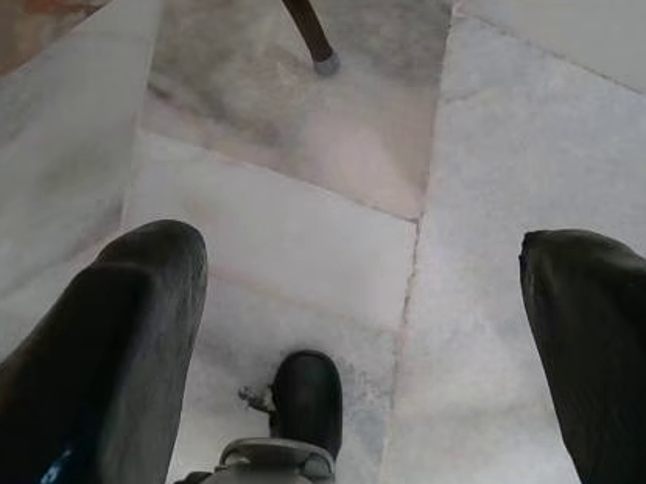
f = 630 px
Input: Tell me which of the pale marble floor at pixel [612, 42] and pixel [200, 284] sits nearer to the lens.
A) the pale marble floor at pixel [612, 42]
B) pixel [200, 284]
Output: B
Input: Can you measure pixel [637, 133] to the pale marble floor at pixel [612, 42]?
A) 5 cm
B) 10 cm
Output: B
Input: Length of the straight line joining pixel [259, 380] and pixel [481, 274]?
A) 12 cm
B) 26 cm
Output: B
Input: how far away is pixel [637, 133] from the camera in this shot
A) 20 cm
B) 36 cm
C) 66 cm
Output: C
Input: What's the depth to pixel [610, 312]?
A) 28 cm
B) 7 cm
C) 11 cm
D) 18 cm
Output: B
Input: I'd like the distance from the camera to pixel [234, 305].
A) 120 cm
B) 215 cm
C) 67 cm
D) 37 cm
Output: C
